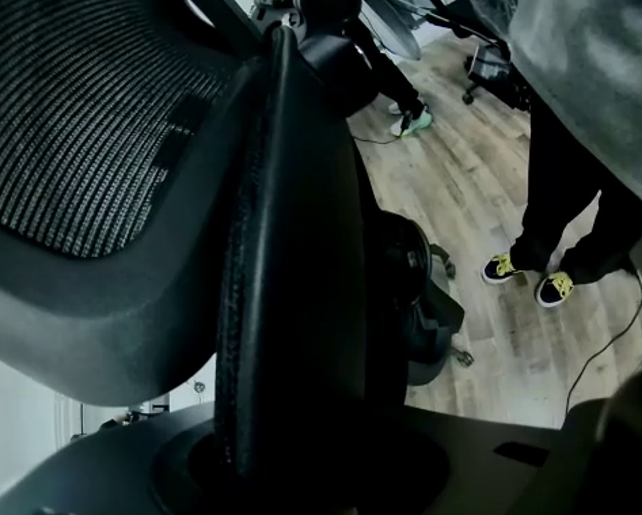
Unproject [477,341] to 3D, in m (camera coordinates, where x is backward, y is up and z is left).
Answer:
(-0.736, -0.330, -0.679)

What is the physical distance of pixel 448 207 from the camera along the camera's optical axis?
0.99 metres

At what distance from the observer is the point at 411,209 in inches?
44.10

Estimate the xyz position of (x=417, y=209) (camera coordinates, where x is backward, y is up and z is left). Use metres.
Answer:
(-1.100, 0.267, -0.527)

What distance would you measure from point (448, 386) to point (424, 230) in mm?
758

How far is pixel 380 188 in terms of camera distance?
1296 mm

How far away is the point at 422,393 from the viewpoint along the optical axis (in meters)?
0.79

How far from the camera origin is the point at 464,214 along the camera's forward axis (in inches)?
36.34

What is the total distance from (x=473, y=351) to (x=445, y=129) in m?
1.20

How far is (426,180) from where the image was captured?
1102 mm

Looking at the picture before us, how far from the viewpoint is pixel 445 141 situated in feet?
3.52

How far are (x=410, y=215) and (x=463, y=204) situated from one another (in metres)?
0.28

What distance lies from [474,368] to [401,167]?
1.15 meters

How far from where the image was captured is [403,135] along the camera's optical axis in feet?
4.19

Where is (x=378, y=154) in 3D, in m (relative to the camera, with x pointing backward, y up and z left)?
(-1.384, 0.720, -0.402)

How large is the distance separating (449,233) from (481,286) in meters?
0.29

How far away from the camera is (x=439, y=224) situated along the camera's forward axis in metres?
1.00
